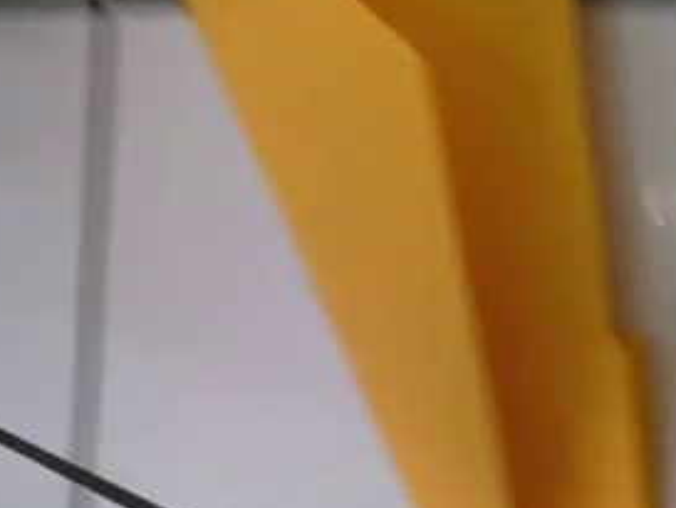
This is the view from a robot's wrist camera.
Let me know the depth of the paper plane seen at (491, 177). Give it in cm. 14 cm or so.
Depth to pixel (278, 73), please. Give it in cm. 17 cm or so.
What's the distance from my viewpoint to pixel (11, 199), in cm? It's roughly 22 cm from the lens.
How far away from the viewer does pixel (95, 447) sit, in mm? Approximately 205 mm.
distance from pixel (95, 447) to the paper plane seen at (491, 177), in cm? roughly 11 cm
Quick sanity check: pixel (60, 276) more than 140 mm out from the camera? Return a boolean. true
